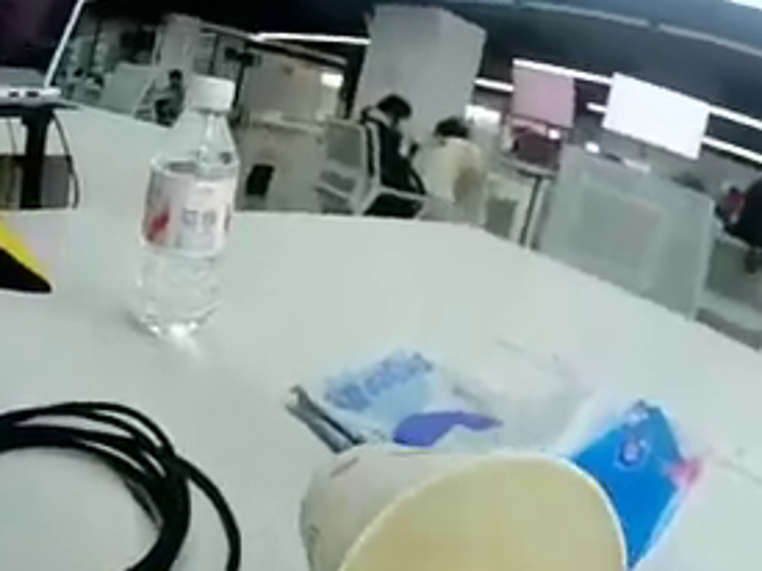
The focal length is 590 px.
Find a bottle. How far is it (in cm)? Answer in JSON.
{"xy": [192, 189], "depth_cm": 35.8}
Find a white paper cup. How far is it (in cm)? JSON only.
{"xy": [505, 536], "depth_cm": 11.6}
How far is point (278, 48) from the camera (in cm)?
492.1
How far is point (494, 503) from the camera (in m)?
0.116
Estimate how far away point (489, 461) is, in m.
0.117
